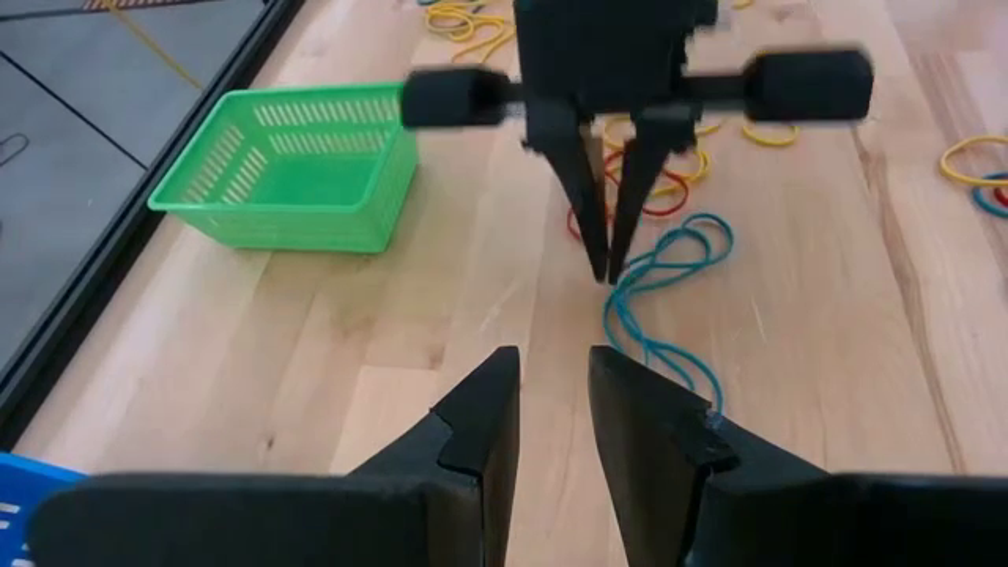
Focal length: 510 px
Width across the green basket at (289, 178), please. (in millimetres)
154 mm or so.
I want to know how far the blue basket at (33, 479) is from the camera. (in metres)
It's roughly 0.230 m from the lens.
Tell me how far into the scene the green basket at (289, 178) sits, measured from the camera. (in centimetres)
Close to 38.7 cm.
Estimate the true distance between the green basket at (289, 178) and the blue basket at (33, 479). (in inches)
I'd say 9.3 in.
